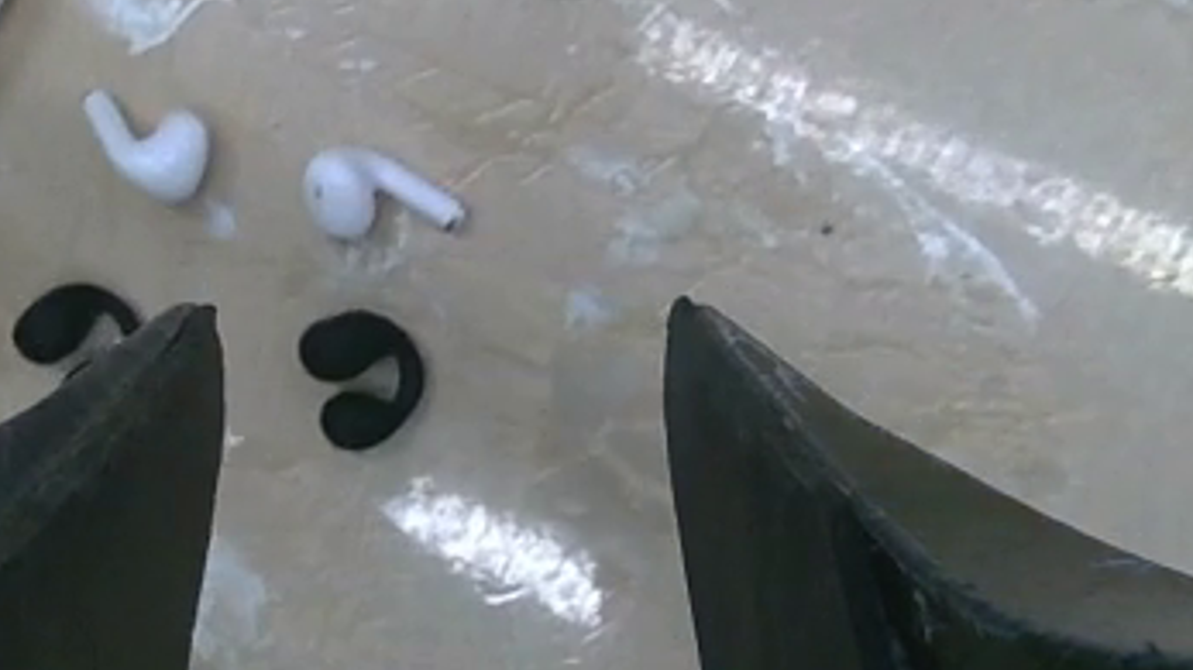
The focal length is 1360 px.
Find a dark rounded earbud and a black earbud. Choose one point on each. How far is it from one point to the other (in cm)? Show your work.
Dark rounded earbud: at (60, 321), depth ≈ 27.3 cm
Black earbud: at (348, 341), depth ≈ 26.4 cm
Difference across the image ≈ 5.9 cm
Depth difference = 27.3 - 26.4 = 0.9 cm
Distance = √(difference across the image² + depth difference²) = √(5.9² + 0.9²) = 6.0 cm
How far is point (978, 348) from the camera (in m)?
0.251
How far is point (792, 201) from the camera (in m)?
0.259
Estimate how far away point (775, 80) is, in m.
0.261
